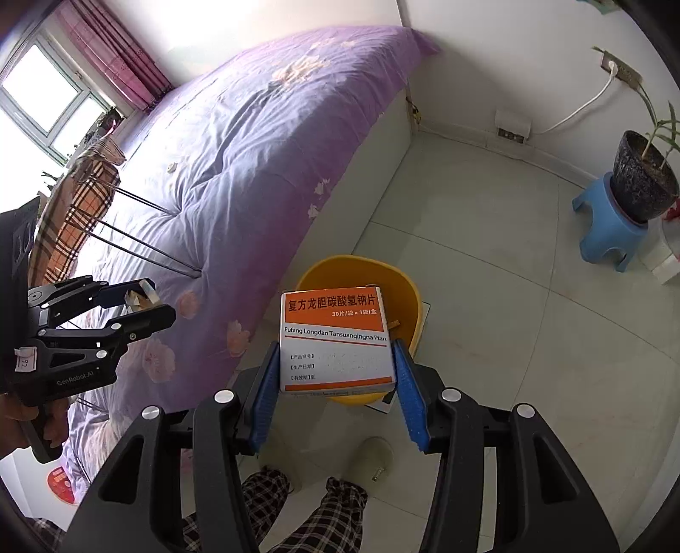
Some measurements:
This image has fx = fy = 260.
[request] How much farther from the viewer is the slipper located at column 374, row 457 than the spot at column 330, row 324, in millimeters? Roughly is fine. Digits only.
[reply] 459
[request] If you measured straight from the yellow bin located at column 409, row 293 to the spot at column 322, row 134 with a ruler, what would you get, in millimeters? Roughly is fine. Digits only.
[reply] 343
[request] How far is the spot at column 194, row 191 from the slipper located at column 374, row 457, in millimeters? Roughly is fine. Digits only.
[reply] 791
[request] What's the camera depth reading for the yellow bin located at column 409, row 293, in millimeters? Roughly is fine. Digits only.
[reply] 409
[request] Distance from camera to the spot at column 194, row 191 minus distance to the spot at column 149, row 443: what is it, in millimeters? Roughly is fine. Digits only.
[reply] 448
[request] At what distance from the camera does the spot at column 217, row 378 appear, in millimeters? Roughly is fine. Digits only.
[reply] 404
